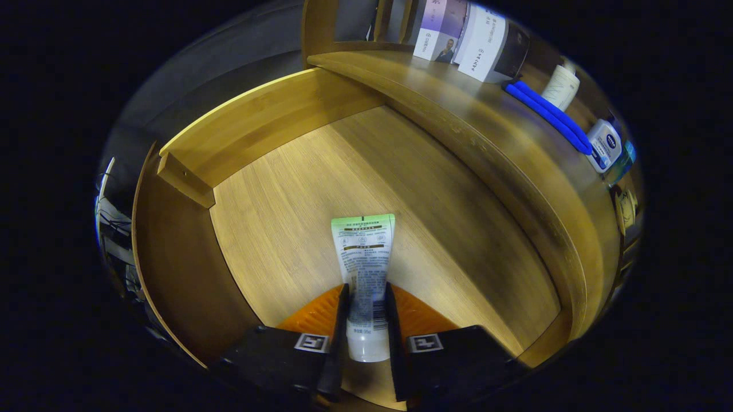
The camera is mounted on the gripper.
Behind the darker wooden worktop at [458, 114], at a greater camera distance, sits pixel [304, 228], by 7.3 cm.
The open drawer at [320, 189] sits 17.8 cm from the camera.
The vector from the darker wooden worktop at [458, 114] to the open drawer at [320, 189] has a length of 14.1 cm.
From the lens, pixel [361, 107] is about 22.9 cm away.
